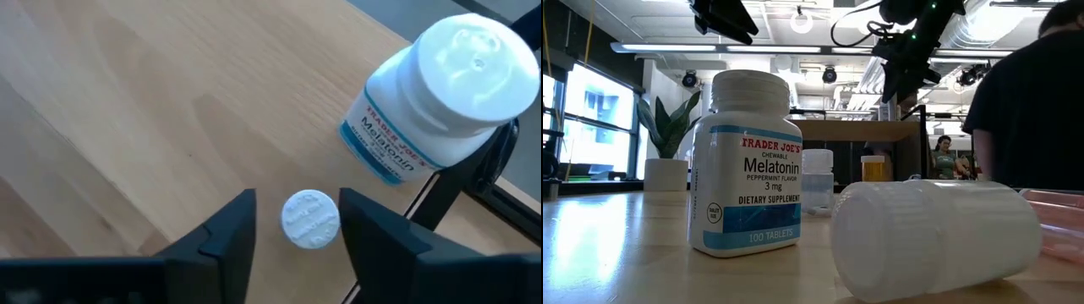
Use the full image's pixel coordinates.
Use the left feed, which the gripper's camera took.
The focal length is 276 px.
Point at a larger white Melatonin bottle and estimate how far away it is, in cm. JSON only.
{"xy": [440, 84], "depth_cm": 8.4}
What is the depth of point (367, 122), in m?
0.128
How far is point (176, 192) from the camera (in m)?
0.160
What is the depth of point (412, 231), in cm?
7.0
